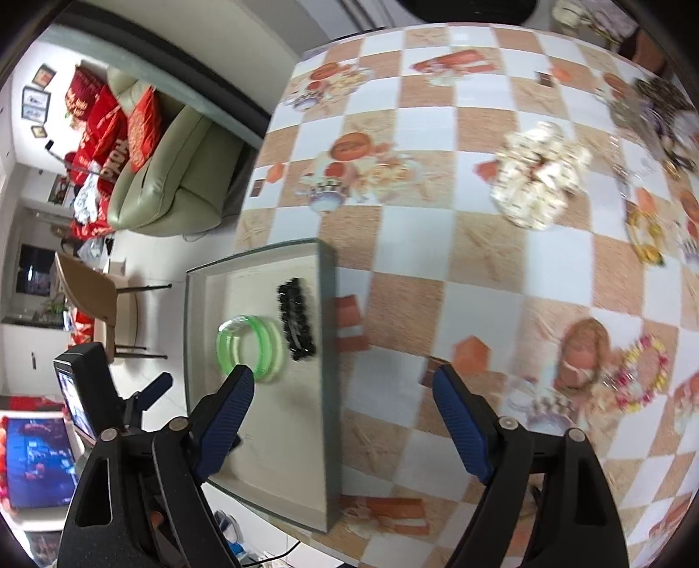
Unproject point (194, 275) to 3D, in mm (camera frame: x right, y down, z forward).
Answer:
(-196, -31, 317)

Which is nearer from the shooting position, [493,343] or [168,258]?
[493,343]

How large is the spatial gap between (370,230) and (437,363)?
0.429ft

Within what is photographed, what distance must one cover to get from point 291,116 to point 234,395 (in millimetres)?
365

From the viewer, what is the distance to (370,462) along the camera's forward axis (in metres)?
0.216

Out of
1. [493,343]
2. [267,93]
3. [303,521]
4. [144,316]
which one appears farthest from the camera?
[144,316]

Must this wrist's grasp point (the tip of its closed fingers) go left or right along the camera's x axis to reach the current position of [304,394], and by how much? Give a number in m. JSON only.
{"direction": "left", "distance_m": 0.038}

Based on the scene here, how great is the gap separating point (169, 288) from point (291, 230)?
4.970 ft

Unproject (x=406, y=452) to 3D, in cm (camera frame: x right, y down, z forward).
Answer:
(5.5, 13.4, 20.3)

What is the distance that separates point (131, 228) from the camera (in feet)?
3.365

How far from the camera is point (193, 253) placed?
1307 mm

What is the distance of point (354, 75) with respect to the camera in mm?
269

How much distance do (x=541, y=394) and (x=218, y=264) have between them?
0.349 metres

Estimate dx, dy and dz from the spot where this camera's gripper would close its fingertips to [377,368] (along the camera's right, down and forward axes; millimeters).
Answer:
(28, 23, 96)

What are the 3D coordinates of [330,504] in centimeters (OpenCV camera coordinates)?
(-1.2, 19.5, 20.1)

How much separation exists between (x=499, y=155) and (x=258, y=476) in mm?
421

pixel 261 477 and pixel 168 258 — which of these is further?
pixel 168 258

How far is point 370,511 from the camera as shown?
0.207 m

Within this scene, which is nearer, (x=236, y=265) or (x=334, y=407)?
(x=334, y=407)

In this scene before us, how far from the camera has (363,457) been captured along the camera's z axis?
22.0 cm

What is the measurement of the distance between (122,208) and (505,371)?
1.596 meters

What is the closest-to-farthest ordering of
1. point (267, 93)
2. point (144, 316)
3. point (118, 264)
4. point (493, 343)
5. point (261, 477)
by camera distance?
point (493, 343) < point (261, 477) < point (267, 93) < point (144, 316) < point (118, 264)

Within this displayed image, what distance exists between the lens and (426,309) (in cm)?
21.1

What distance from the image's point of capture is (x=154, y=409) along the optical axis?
4.800 ft

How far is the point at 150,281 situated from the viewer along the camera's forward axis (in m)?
1.581

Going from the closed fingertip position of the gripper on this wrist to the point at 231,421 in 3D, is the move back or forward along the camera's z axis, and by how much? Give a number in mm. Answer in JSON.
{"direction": "back", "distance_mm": 42}

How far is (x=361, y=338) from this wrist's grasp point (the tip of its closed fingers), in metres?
0.107
